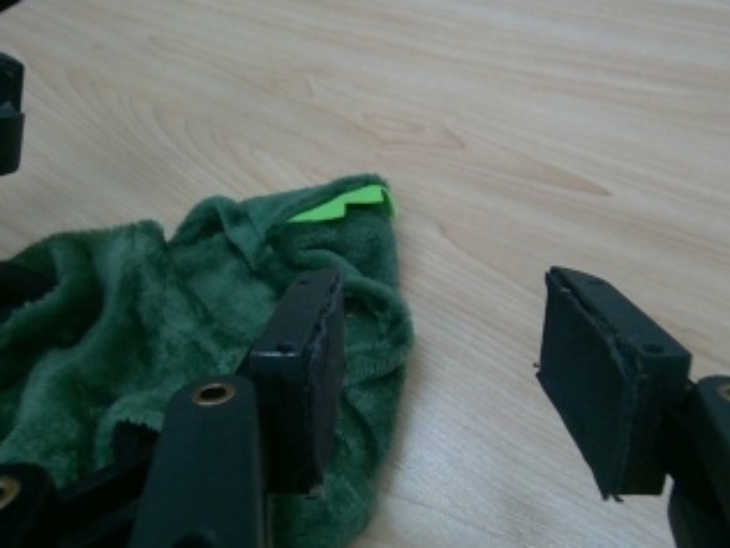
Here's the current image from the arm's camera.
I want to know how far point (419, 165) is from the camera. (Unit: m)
From the viewpoint of this photo, point (419, 165) is 0.242 meters away.
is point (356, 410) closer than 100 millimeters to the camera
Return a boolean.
false
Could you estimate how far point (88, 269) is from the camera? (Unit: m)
The range from the camera to point (88, 269) is 0.208 meters.
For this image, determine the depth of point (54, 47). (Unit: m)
From the viewpoint of this photo, point (54, 47) is 0.380 meters away.
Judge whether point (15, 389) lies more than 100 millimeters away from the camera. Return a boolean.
true
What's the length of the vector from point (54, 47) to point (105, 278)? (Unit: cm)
The vector from point (54, 47) to point (105, 278) has a length of 26.9 centimeters.
